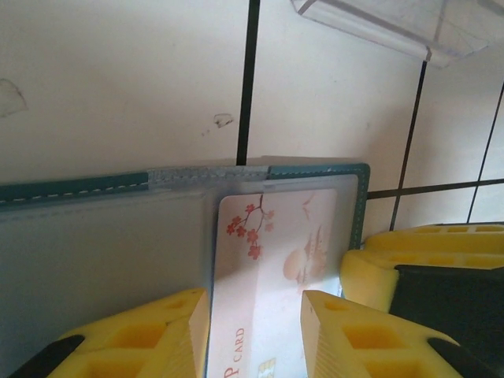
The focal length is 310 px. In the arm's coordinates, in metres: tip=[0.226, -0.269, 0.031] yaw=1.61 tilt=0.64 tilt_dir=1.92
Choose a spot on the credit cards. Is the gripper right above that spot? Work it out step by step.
Credit cards: at (272, 260)
Spot straight below the gripper: (222, 276)
Offset right in the image ≈ 0.022 m
Offset up in the image ≈ 0.000 m
Image right, in the arm's axes = (cos(yaw), sin(yaw)) = (cos(1.61), sin(1.61)) = (-0.039, 0.999)
Image up, in the arm's axes = (-sin(yaw), cos(yaw)) = (-0.999, -0.039)
Move = offset right · image right + offset up · image up = 0.022 · (-0.039, 0.999) + 0.000 · (-0.999, -0.039) = (-0.001, 0.022) m
Goal = tip + move = (0.226, -0.269) + (-0.001, 0.022) = (0.225, -0.247) m
Length of the move = √((-0.001)² + 0.022²) = 0.022 m
Lined up (within 0.02 m)? 0.022 ≥ 0.02, so no
